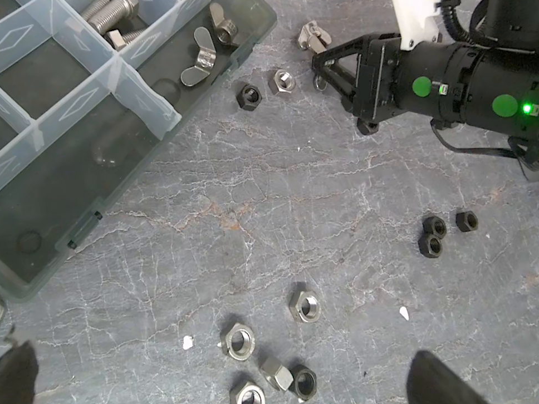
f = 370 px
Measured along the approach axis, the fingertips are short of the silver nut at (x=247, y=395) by 12 centimeters.
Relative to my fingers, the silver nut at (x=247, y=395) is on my right.
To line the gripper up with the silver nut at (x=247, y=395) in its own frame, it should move 2 centimeters right and 20 centimeters down.
